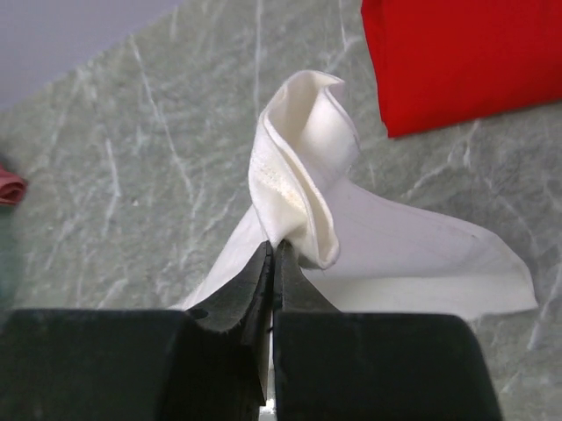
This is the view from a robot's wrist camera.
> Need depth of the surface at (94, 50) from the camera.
I'd say 58.0cm.
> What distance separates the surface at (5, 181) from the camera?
Around 56.8cm.
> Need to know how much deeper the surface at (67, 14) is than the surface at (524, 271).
Close to 20.0cm.
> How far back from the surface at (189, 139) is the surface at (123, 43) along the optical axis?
By about 8.4cm.
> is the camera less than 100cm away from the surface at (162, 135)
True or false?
True.
